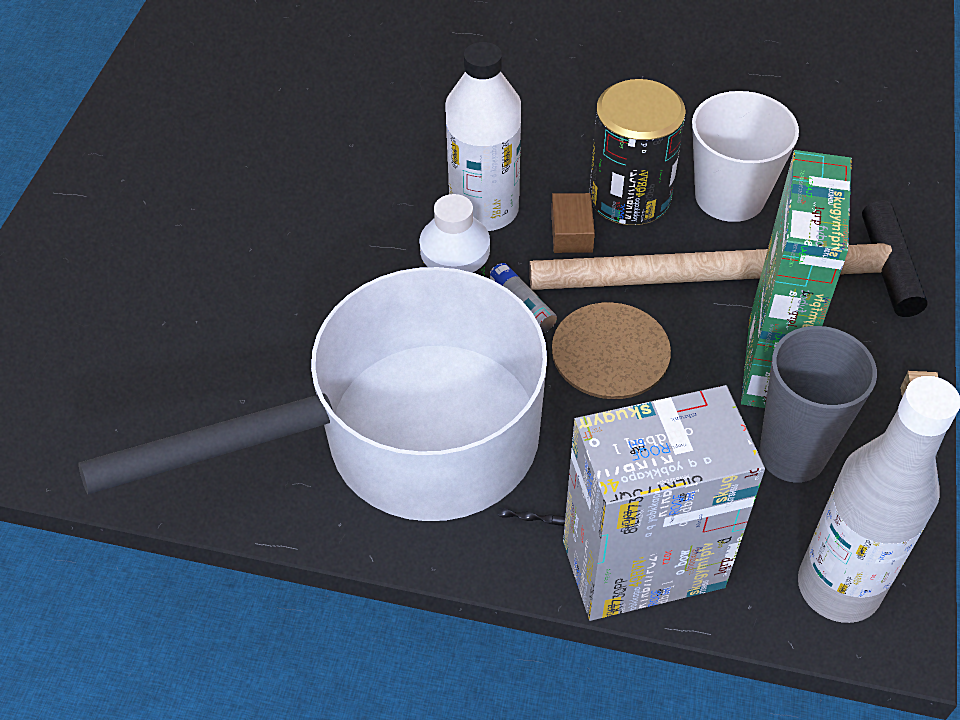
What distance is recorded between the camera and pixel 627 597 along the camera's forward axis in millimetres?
838

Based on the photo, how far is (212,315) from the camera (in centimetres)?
102.4

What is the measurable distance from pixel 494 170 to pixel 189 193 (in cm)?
29.2

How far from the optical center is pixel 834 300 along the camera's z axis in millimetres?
1027

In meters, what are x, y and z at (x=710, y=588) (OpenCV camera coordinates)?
(0.163, 0.162, 0.861)

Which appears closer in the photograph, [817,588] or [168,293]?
[817,588]

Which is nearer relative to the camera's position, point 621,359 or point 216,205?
point 621,359

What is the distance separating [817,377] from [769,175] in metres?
0.215

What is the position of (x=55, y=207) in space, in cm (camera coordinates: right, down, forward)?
(-38.5, -13.8, 110.2)

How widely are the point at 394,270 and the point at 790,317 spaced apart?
0.351m

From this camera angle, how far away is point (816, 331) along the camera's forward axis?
0.866 m

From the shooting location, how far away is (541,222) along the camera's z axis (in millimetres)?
1085

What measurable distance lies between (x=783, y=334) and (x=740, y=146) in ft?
0.896

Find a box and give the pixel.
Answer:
(658, 500)

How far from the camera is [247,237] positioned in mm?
1077

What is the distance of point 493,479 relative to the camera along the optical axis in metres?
0.880

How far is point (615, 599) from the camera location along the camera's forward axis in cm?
83.5
